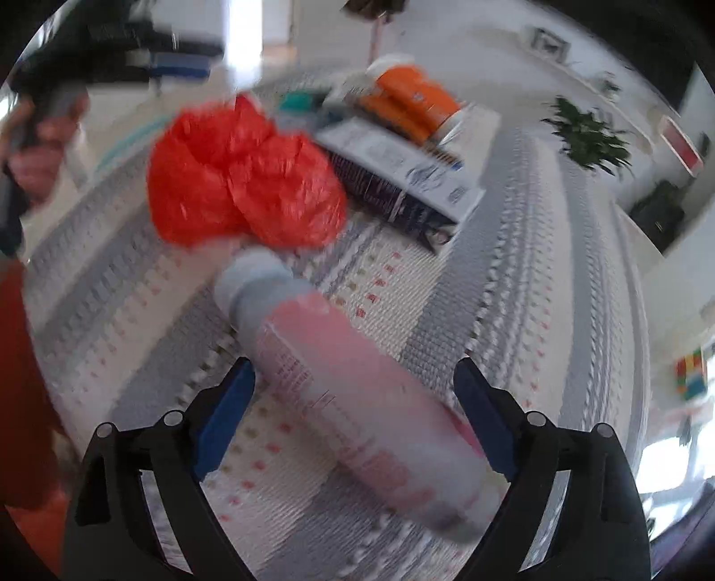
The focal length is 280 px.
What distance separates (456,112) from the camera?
9.64 inches

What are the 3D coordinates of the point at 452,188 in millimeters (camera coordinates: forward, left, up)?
(188, -72, 77)

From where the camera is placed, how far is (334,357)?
0.109 metres

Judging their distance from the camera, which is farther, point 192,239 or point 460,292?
point 460,292

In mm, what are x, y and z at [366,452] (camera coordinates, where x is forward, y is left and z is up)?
(95, -4, -63)

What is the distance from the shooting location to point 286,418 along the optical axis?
0.434 feet

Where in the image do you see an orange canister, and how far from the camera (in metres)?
(415,103), 0.243 metres

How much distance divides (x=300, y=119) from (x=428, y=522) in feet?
1.141

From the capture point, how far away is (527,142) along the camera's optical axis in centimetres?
36.5

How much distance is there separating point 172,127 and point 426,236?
0.679ft

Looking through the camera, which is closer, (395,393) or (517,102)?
(395,393)

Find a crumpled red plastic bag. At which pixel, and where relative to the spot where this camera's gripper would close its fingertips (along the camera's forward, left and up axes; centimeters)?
(241, 179), offset (1.8, 7.1, 10.4)

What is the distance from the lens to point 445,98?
248 millimetres

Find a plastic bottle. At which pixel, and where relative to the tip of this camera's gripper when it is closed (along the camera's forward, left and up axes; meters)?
(352, 393), offset (-0.028, 0.003, -0.003)

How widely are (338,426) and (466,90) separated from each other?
5.774 feet

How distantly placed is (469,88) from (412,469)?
1765 mm

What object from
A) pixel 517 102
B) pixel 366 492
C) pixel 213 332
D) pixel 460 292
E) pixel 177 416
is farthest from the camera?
pixel 517 102

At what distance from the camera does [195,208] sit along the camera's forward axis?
0.467 feet

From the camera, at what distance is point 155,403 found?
0.121 m

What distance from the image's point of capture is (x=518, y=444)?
0.203ft
